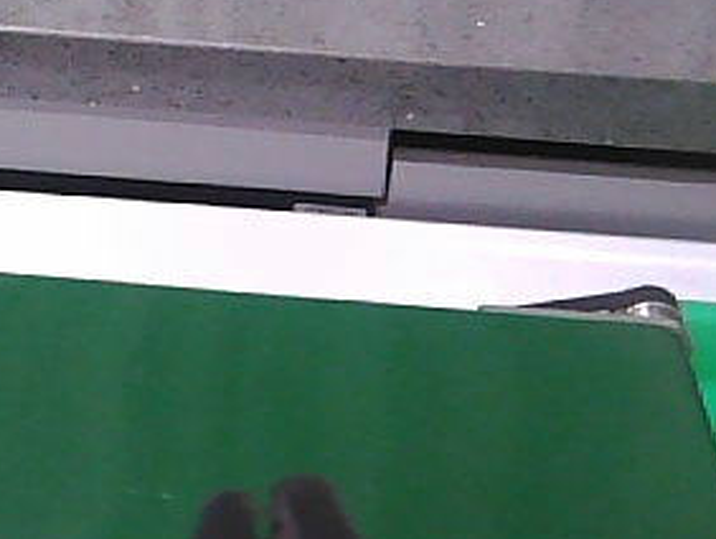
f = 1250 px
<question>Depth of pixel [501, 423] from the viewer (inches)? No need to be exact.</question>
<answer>17 inches.</answer>
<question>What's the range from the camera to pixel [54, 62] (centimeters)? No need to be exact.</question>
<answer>61 centimeters.</answer>
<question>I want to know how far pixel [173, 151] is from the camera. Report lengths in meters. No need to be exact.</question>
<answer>0.65 meters.</answer>
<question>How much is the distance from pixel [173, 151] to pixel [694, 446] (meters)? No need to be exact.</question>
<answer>0.32 meters.</answer>
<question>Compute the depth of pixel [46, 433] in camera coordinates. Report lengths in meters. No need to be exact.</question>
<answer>0.41 meters.</answer>
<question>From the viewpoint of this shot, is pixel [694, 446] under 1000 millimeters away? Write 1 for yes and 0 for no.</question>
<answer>1</answer>
